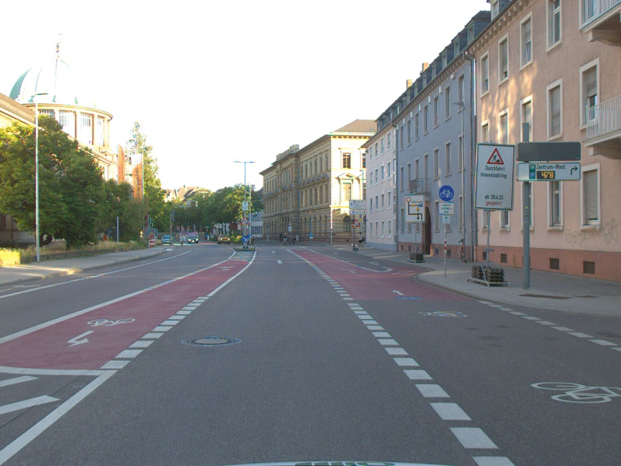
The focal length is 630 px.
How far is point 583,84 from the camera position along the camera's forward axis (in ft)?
73.0

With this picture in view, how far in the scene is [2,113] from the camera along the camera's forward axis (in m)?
42.9

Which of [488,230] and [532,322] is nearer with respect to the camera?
[532,322]

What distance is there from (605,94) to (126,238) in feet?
176

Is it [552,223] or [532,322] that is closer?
[532,322]

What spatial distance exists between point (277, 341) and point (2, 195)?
3189cm

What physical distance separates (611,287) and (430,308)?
7868mm

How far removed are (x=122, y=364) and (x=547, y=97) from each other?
22433 millimetres

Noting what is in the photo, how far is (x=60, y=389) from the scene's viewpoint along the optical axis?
6.12m

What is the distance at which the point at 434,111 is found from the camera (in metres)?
43.3

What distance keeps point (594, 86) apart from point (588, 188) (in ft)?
11.1

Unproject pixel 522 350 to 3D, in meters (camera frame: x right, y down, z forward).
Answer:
(2.83, 1.49, 8.34)

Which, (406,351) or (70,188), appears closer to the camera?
(406,351)

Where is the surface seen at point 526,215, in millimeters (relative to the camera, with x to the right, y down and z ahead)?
(9603, -752, 27819)

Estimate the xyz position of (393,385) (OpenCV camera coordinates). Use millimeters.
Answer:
(853, 1489, 6445)

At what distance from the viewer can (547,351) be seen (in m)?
8.31

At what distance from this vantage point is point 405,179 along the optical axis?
2078 inches

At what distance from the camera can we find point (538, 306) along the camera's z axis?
13.9 metres

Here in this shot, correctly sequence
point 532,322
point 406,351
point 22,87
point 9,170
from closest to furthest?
point 406,351
point 532,322
point 9,170
point 22,87

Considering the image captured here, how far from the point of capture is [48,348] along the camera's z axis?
8.55m

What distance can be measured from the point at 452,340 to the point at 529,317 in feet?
11.2

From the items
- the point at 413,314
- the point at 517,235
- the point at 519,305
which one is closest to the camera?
the point at 413,314

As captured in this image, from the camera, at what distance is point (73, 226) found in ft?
131
